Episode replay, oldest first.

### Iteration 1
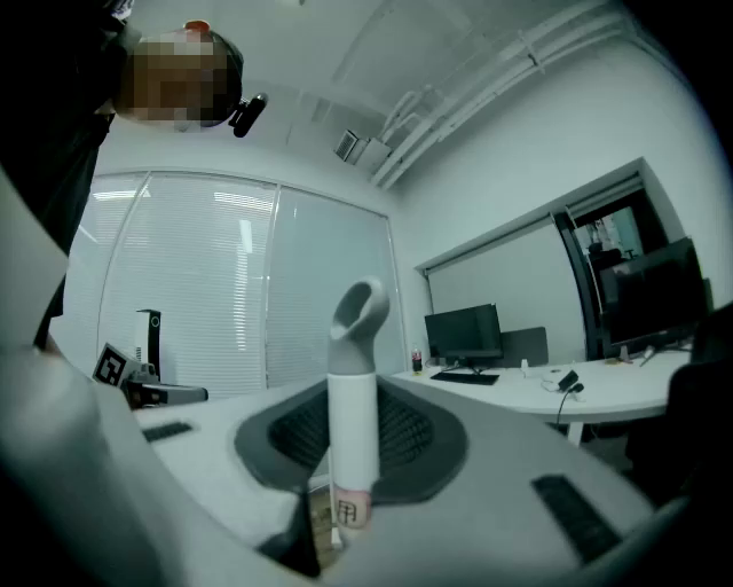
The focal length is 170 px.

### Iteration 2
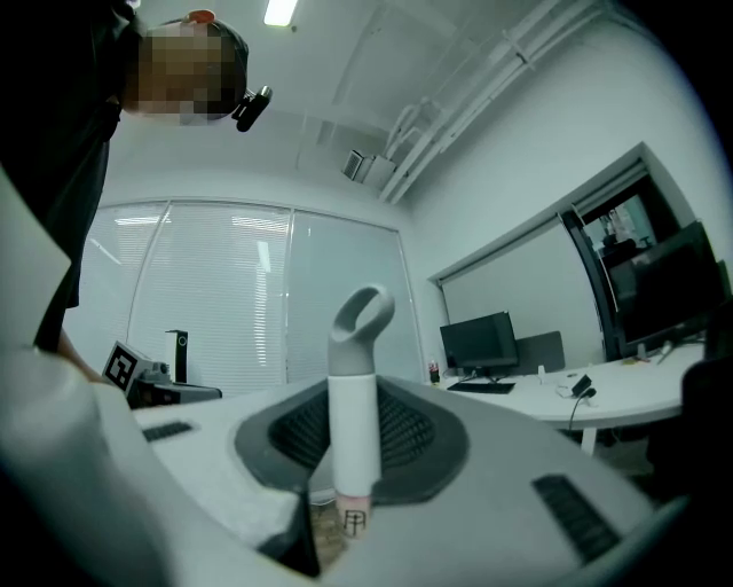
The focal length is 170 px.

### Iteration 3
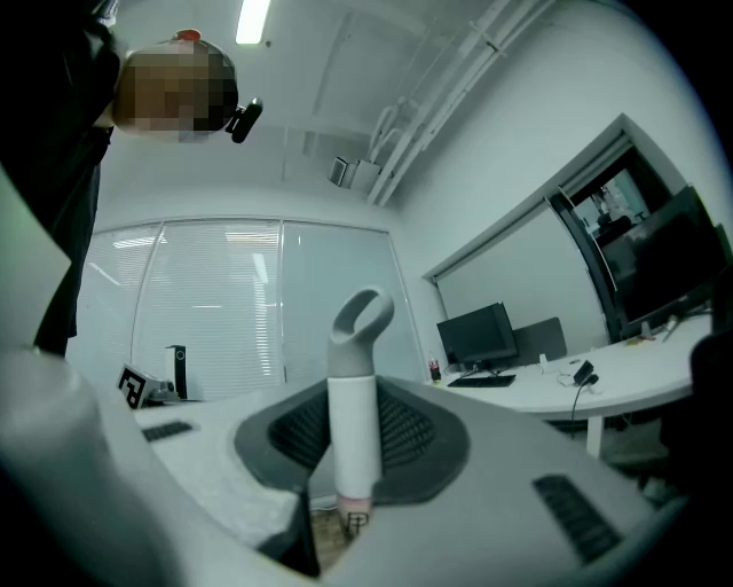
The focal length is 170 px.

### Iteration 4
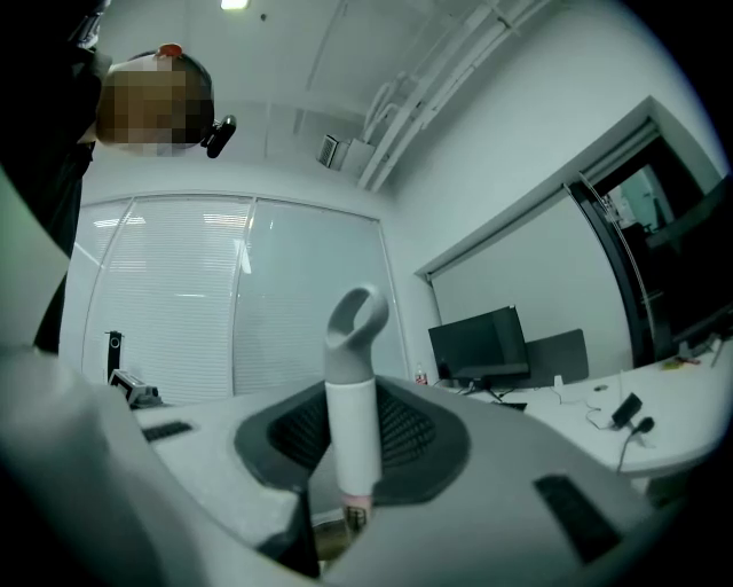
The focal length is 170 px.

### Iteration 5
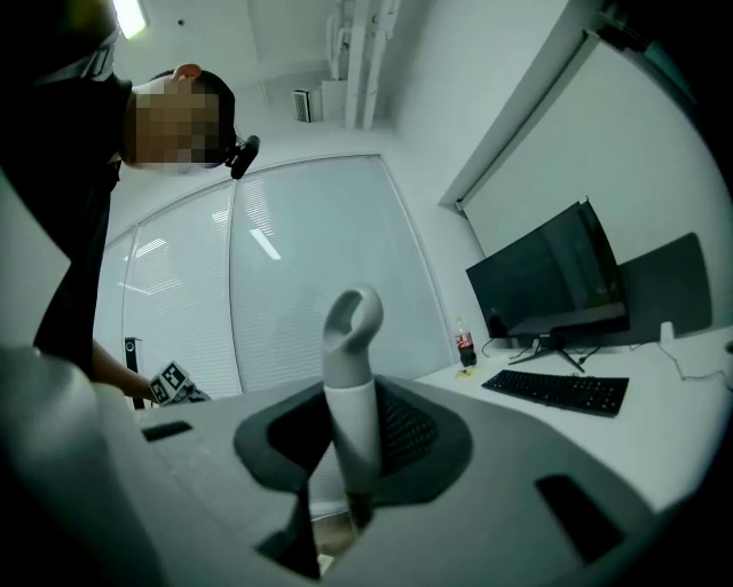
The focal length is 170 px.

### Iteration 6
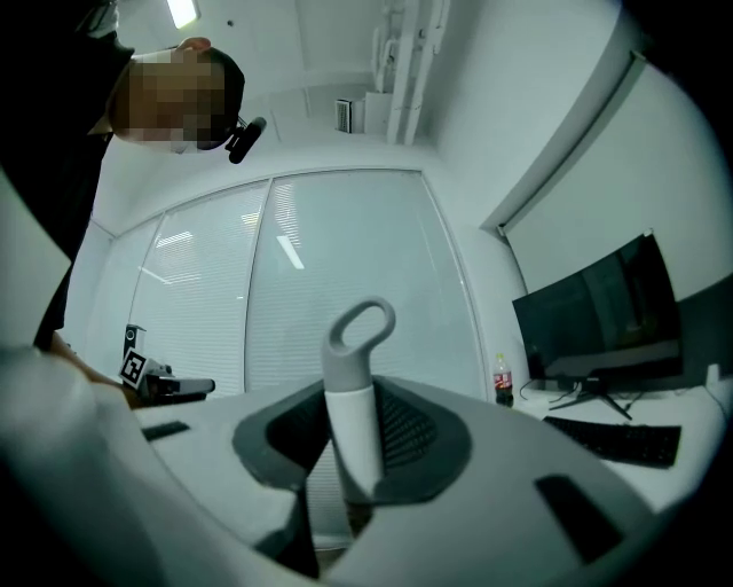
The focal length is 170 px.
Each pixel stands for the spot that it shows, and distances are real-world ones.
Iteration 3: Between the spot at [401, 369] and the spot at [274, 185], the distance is 223 cm.
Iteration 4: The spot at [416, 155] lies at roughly 151 cm from the camera.
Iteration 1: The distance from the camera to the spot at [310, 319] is 116 cm.
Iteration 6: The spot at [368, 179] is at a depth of 110 cm.
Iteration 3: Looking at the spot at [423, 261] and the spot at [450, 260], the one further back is the spot at [423, 261].
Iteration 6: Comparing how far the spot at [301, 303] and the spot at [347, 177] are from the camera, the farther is the spot at [347, 177].
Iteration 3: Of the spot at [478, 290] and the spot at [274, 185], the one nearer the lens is the spot at [478, 290].
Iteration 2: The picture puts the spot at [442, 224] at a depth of 162 cm.
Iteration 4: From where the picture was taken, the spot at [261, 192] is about 121 cm away.
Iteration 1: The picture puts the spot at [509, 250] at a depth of 110 cm.
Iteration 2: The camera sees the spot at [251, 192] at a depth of 131 cm.
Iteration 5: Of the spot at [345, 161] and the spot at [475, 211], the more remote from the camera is the spot at [345, 161].
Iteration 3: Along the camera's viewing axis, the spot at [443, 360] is 152 cm out.
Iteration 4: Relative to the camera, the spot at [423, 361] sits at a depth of 128 cm.
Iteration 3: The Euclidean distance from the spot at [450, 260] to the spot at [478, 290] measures 38 cm.
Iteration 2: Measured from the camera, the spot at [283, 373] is 101 cm away.
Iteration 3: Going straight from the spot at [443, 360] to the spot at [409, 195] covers 192 cm.
